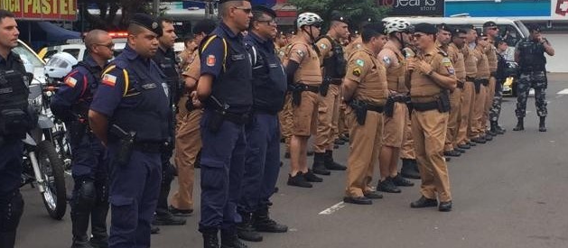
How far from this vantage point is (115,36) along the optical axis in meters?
20.9

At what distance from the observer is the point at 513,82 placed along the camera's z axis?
29566mm

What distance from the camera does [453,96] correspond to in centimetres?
1551

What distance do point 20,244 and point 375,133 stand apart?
3.98 meters

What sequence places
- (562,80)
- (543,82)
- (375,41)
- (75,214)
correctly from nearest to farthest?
(75,214), (375,41), (543,82), (562,80)

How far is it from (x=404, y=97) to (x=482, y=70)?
623cm

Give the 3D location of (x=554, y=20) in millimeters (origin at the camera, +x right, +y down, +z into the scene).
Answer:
(13364, -5150, 54399)

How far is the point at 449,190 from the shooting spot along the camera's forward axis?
10.9 metres

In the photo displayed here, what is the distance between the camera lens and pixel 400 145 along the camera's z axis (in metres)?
11.8

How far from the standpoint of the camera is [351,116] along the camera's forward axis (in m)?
11.3

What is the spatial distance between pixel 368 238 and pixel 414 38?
3.70 metres

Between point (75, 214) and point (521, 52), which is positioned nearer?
point (75, 214)

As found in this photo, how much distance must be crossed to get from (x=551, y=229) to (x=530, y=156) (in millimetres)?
6071

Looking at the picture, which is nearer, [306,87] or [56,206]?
[56,206]

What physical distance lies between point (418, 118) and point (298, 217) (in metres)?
1.64

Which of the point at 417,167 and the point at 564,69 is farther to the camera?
the point at 564,69

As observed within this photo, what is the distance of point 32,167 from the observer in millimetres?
9464

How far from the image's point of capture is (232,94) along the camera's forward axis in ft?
25.8

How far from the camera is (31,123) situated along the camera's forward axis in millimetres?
7146

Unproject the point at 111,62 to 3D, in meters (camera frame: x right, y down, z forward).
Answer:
(-1.13, -0.40, 7.10)

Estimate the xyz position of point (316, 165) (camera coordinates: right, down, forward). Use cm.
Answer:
(40, 52, 1353)

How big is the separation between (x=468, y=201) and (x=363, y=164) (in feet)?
4.04

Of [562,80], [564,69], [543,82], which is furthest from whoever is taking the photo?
[564,69]
